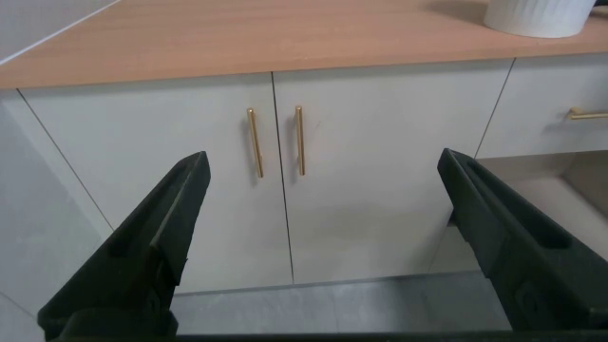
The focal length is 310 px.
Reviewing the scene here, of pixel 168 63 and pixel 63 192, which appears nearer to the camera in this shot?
pixel 168 63

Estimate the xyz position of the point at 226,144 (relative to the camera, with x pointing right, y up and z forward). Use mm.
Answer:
(-138, 56, 563)

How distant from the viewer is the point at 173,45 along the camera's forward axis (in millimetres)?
533

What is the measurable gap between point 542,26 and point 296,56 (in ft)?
1.35

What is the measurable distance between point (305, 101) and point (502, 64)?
0.34 meters

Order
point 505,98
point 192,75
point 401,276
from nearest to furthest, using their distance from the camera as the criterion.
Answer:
point 192,75
point 505,98
point 401,276

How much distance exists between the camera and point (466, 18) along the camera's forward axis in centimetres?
66.1

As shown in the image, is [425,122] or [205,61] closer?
[205,61]

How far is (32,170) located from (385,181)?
665 millimetres

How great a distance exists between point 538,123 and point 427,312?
2.155ft

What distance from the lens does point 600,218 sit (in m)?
0.74

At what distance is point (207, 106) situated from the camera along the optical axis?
50.6 cm

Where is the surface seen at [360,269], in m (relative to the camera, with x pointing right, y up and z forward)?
(0.174, -0.279, 0.915)

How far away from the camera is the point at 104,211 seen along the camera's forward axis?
25.13 inches

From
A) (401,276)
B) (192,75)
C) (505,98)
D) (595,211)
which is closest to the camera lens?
(192,75)

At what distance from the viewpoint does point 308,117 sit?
54.4 centimetres

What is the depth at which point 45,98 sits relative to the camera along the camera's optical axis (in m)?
0.47

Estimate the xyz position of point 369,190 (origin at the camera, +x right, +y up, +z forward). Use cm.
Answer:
(14.9, -3.3, 68.7)

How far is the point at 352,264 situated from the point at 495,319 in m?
0.50

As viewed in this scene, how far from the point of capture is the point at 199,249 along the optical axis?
0.76 meters

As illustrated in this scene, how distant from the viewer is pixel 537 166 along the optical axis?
2.743 feet

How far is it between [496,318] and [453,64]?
0.85m

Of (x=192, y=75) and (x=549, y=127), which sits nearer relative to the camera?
(x=192, y=75)
